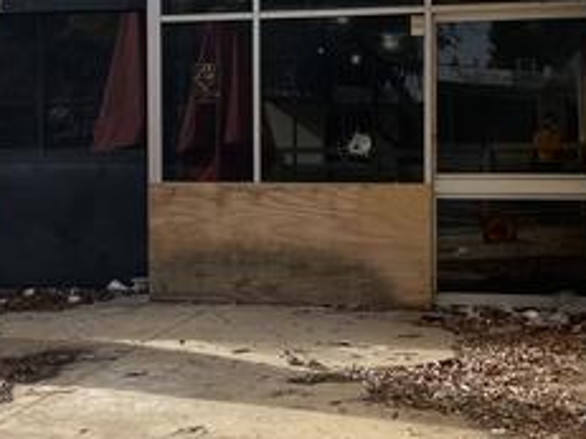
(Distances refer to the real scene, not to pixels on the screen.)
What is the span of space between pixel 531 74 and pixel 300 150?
1.74 m

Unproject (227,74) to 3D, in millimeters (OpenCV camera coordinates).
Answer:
(-504, -1097, 9472)

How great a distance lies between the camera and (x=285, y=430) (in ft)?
17.7

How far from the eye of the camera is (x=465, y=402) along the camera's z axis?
5975mm

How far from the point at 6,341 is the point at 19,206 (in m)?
2.82

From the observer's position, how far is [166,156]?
955cm

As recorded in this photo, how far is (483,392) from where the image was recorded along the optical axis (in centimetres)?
621

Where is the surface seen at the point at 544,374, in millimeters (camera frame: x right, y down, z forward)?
(1299, 805, 6644)

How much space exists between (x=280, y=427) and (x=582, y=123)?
4335mm

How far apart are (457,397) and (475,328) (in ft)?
7.14

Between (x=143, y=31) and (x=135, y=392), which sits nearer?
(x=135, y=392)

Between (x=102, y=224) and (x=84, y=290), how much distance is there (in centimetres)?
56

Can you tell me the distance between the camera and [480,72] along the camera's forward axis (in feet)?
29.9

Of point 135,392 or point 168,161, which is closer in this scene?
point 135,392

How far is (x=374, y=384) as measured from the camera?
6.39 meters

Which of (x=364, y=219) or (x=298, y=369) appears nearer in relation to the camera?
(x=298, y=369)

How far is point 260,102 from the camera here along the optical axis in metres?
9.42

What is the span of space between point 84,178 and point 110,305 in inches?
51.8

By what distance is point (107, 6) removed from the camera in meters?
9.94

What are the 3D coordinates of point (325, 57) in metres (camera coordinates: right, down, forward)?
(0.24, -1.20, 9.32)

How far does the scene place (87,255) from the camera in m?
10.2
